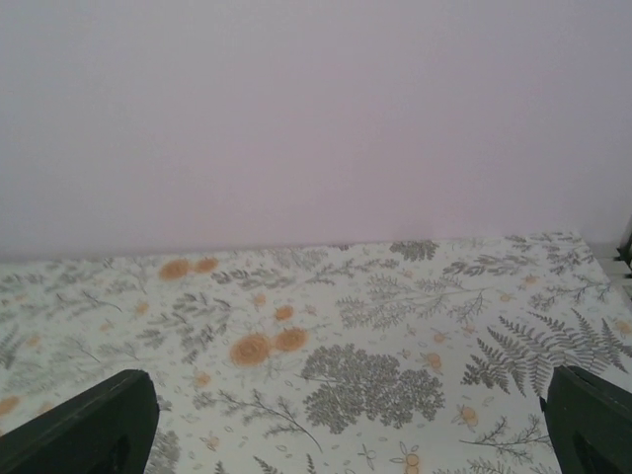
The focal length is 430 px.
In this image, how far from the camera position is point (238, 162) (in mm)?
490

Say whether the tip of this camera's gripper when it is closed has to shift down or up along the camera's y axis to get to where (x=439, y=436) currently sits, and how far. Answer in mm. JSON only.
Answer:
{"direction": "down", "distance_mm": 123}

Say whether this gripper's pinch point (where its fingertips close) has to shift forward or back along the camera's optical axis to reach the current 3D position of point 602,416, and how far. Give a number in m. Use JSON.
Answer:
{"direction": "back", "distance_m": 0.023}

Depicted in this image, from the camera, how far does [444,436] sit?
0.33 meters

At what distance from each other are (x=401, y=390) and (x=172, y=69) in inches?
14.88

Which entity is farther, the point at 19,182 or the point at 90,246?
the point at 90,246

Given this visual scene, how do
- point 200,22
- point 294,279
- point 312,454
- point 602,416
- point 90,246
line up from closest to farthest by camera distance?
point 602,416 → point 312,454 → point 200,22 → point 294,279 → point 90,246

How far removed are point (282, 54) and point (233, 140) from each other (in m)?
0.11

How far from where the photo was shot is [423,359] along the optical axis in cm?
38.5

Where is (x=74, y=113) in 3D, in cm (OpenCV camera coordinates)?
(-26.0, -13.4, 47.6)

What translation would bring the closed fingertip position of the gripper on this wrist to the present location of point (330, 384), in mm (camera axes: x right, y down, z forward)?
(4, 98, 285)

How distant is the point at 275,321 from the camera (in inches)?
17.77

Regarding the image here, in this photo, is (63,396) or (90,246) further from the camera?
(90,246)

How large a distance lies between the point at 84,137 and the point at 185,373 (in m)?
0.29

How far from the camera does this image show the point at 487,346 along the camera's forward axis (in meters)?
0.39

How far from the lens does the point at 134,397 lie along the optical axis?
9.1 centimetres

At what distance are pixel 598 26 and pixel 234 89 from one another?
13.64 inches

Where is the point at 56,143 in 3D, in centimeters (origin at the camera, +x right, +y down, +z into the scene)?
(-29.5, -10.6, 50.3)

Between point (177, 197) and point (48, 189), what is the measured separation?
161mm

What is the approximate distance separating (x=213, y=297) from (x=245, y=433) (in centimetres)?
17.8

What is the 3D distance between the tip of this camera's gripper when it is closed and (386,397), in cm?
29.0

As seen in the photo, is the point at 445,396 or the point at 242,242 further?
the point at 242,242

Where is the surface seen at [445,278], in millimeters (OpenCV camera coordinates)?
(144, 47, 461)

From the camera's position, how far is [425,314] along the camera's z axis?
0.43 metres

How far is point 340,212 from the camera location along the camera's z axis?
51.6cm

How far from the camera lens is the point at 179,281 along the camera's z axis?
52.7 centimetres

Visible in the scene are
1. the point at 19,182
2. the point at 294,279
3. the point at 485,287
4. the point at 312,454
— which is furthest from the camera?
the point at 19,182
